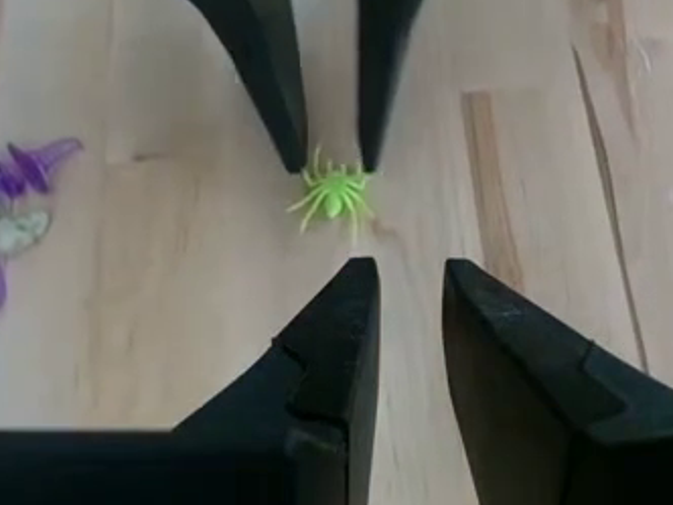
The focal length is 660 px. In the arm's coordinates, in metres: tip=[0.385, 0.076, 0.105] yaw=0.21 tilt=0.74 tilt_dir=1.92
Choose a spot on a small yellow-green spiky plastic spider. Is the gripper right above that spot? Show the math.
Small yellow-green spiky plastic spider: at (335, 181)
Going straight down, the gripper lands at: (436, 365)
Gap right in the image ≈ -0.032 m
Gap up in the image ≈ 0.062 m
Image right, in the arm's axes = (cos(yaw), sin(yaw)) = (cos(0.21), sin(0.21)) = (0.978, 0.208)
Image up, in the arm's axes = (-sin(yaw), cos(yaw)) = (-0.208, 0.978)
Move = gap right × image right + gap up × image up = -0.032 × (0.978, 0.208) + 0.062 × (-0.208, 0.978) = (-0.044, 0.054) m
Goal = tip + move = (0.385, 0.076) + (-0.044, 0.054) = (0.341, 0.130) m
Length of the move = √((-0.044)² + 0.054²) = 0.070 m
Lined up (within 0.02 m)? 0.070 ≥ 0.02, so no
